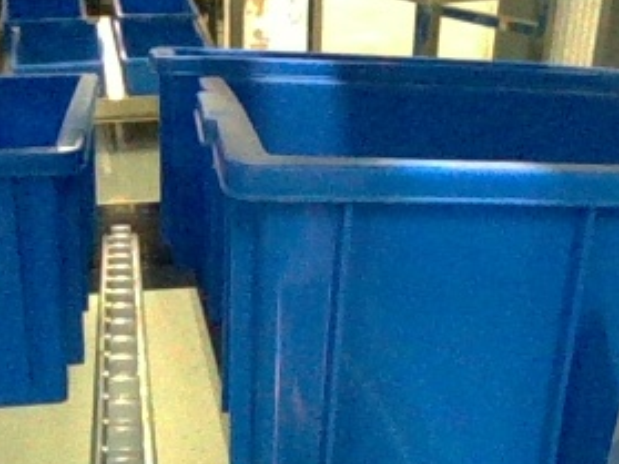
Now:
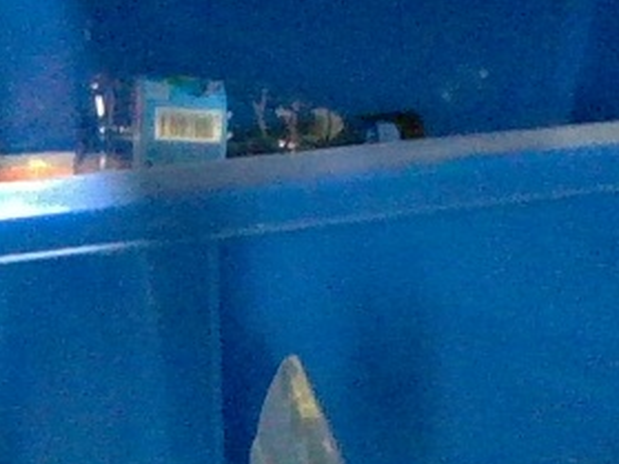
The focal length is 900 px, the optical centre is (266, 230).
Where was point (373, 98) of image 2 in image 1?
hidden
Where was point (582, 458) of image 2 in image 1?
out of view
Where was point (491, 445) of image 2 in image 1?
out of view
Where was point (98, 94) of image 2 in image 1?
hidden
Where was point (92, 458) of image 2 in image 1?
[466, 389]
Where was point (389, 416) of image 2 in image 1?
out of view
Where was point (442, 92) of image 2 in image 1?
out of view
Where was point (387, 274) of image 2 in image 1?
out of view
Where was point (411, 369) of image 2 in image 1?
out of view
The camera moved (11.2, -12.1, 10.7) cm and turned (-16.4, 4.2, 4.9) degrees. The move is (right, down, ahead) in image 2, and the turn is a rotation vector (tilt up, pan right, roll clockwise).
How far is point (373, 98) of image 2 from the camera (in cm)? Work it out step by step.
Match in image 1: hidden, so can't triangulate
Depth by eye ~ 61.2 cm
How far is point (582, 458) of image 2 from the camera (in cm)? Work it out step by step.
Match in image 1: out of view, so can't triangulate
Depth by eye ~ 33.7 cm
